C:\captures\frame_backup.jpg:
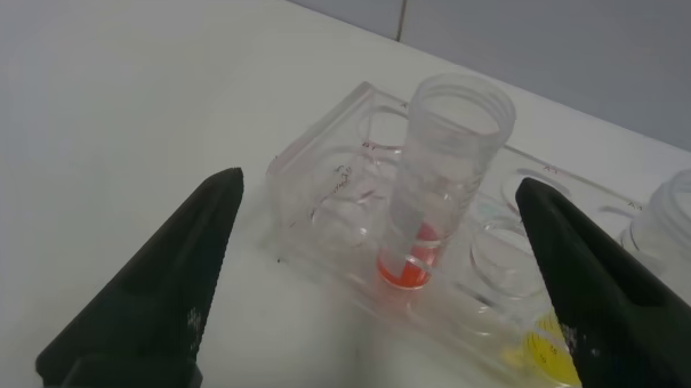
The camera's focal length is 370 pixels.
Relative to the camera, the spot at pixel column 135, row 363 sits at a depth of 2.7 inches.
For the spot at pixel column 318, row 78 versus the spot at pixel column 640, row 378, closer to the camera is the spot at pixel column 640, row 378.
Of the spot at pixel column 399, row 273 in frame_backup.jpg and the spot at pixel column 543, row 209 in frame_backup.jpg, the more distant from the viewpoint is the spot at pixel column 399, row 273 in frame_backup.jpg.
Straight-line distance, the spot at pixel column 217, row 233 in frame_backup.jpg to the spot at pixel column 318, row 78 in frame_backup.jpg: 9.7 inches.
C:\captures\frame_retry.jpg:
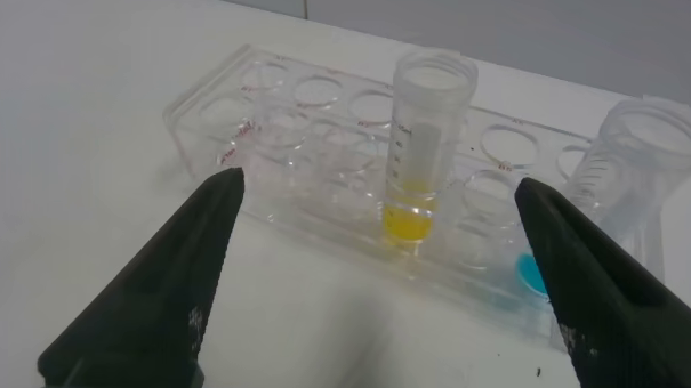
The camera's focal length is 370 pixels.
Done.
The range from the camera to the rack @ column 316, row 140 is 11.0 inches.
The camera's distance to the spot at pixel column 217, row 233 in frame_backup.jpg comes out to 4.3 inches.
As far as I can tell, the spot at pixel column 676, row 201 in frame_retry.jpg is 10.1 inches from the camera.
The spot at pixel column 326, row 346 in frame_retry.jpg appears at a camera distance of 7.6 inches.
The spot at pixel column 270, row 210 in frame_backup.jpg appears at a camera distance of 9.2 inches.
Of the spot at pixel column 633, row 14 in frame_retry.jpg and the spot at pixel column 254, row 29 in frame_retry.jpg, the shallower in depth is the spot at pixel column 633, row 14 in frame_retry.jpg.
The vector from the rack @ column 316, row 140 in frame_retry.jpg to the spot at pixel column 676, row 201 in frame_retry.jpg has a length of 10.2 inches.
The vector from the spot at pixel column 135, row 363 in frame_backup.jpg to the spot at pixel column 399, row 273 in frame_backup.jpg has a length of 5.7 inches.
